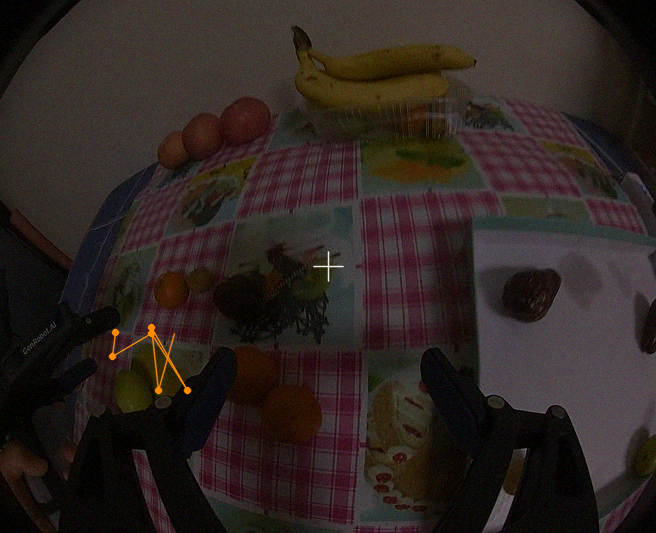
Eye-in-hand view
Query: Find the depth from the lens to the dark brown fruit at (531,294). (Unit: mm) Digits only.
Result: 112
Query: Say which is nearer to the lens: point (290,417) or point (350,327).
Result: point (290,417)
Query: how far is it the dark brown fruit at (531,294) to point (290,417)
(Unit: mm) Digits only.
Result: 157
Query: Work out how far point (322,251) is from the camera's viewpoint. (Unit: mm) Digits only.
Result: 199
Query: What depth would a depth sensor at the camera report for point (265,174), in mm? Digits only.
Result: 263
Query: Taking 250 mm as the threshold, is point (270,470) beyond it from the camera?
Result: no
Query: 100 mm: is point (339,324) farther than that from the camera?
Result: yes
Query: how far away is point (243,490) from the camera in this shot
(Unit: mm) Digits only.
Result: 129
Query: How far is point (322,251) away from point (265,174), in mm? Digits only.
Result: 136
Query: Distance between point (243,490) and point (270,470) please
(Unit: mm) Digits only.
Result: 31
